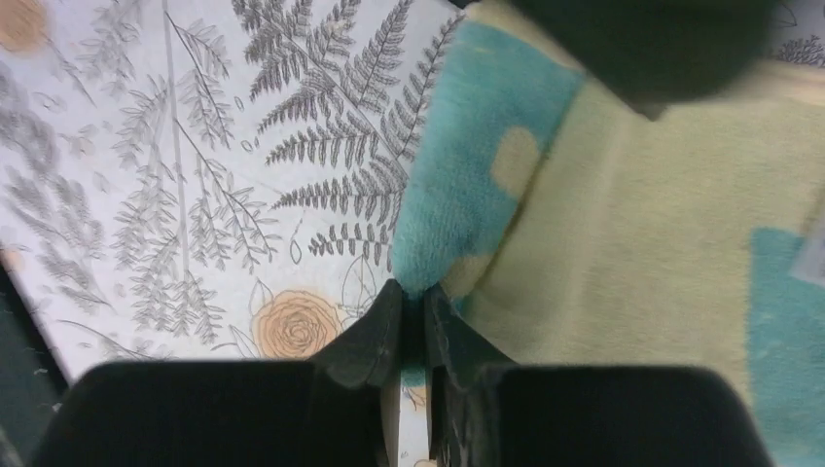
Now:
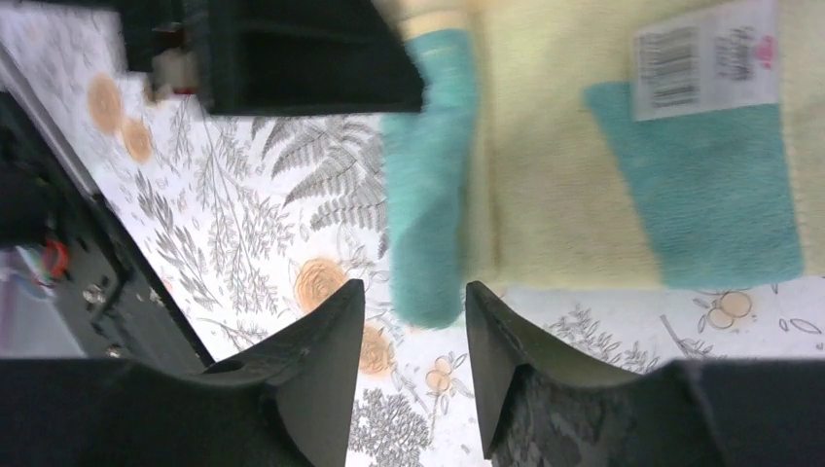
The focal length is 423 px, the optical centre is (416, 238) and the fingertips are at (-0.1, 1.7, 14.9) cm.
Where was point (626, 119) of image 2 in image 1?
[782, 271]
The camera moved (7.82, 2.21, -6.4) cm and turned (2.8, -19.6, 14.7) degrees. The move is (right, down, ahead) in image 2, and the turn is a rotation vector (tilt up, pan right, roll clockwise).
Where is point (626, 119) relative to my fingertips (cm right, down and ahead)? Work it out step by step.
In image 1: (782, 271)
Lens distortion: small
Corrected for the turn = (782, 271) rotated by (-2.8, 19.6, -14.7) degrees = (1158, 145)
Disparity in x = 1158 - 626 = 532 px
Pixels from centre = 1158 - 416 = 742 px
Depth = (focal length × move right - pixels from centre × move ahead) / disparity = (423 × 7.82 - 742 × (-6.4)) / 532 = (3307.86 - (-4748.8)) / 532 = 8056.66 / 532 = 15.1 cm
Right of the camera = (x - centre x) × depth / focal length = (626 - 416) × 15.1 / 423 = 7.5 cm
Down from the camera = (y - centre y) × depth / focal length = (119 - 238) × 15.1 / 423 = -4.2 cm
From the fingertips = (right, down, depth) - fingertips = (7.5, -4.2, 15.1) - (-0.1, 1.7, 14.9) = (7.6, -5.9, 0.2) cm
If I closed now, would that point be between the fingertips? no
